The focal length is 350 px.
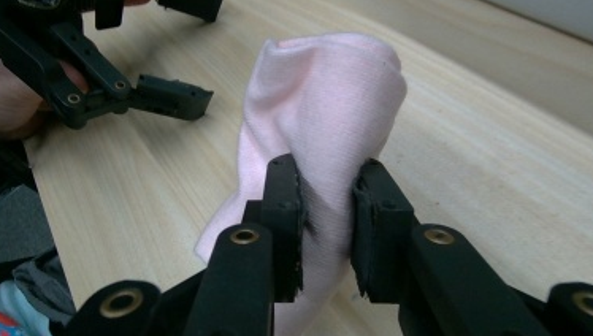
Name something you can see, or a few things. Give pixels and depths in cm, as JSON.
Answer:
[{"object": "pink cloth", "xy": [325, 121], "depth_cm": 8.8}]

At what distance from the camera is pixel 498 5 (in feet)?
0.59

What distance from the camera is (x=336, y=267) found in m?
0.09

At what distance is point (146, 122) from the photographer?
0.727 feet

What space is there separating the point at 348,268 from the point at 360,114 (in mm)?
42

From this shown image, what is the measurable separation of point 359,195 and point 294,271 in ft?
0.08

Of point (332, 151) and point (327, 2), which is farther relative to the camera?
point (327, 2)

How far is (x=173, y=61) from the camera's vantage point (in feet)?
0.79

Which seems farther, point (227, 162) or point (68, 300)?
point (68, 300)

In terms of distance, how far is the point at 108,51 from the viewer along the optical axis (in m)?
0.27

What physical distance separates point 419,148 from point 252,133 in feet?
0.28

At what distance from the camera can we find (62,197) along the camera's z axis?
0.21 metres

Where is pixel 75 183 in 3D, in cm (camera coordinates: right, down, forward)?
(-14.0, 1.0, 21.5)

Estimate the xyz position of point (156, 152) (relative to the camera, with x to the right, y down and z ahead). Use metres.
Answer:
(-0.085, -0.009, 0.207)

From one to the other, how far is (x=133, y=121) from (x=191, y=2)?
0.297 feet

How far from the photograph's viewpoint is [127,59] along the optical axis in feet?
0.85

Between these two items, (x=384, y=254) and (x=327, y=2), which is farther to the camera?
(x=327, y=2)

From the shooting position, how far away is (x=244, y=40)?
0.752 ft
